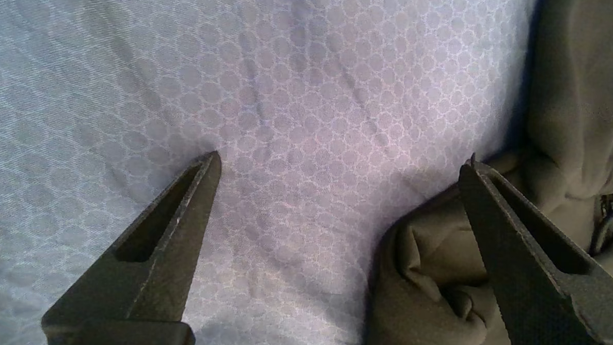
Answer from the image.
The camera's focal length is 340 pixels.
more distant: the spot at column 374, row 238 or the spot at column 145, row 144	spot at column 374, row 238
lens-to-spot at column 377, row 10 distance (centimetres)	14.0
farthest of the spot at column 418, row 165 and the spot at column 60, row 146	spot at column 418, row 165
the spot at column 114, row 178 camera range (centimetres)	11.2
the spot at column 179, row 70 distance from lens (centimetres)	11.8
